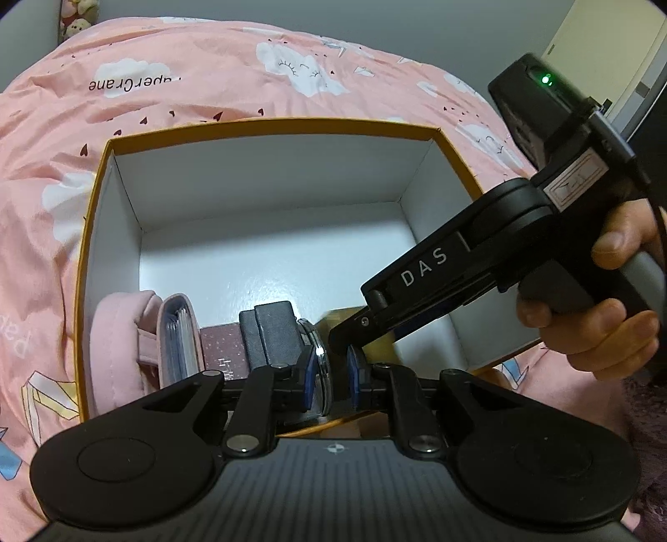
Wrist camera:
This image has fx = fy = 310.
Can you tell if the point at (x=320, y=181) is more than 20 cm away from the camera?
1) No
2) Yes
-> 2
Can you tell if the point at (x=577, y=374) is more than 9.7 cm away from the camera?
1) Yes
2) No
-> 1
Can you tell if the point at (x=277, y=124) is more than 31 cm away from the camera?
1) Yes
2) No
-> 2
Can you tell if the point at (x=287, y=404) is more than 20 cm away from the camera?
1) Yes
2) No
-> 2
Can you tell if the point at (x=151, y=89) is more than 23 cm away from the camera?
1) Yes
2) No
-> 1
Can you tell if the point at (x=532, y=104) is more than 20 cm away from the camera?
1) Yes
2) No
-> 2
